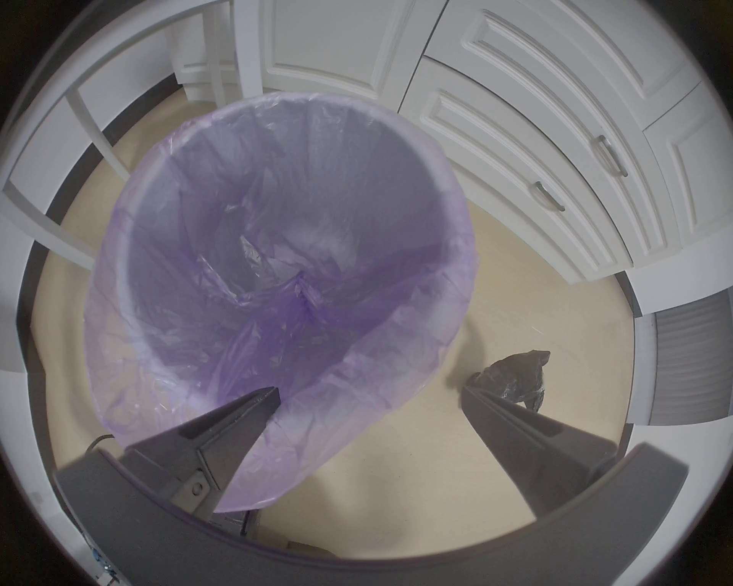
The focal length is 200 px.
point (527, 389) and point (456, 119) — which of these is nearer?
point (527, 389)

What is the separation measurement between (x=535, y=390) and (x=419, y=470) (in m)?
0.263

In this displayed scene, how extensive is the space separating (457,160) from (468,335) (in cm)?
40.3

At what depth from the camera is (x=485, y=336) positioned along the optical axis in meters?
0.396

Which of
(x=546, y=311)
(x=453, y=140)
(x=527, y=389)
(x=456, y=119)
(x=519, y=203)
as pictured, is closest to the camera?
(x=527, y=389)

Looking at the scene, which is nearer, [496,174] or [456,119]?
[456,119]

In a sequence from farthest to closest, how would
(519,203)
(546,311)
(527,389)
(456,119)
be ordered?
(546,311) → (519,203) → (456,119) → (527,389)

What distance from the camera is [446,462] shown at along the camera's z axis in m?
0.314

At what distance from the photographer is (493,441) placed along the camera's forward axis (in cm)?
6.1

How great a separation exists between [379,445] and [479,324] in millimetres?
318

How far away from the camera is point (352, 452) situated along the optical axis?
28.7cm

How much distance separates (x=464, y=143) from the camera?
342 millimetres

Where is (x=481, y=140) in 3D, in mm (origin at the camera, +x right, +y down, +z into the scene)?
(243, -323, 316)

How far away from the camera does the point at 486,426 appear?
68mm

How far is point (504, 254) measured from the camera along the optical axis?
46.9 centimetres

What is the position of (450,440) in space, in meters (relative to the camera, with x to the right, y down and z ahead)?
(0.171, 0.298, 0.327)

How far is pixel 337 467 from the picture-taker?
27.5 centimetres

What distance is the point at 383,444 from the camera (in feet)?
0.989

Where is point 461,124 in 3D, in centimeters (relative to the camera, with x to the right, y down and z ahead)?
(19.6, -34.8, 30.7)

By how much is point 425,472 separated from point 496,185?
65.8cm

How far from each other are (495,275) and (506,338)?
15.8 cm
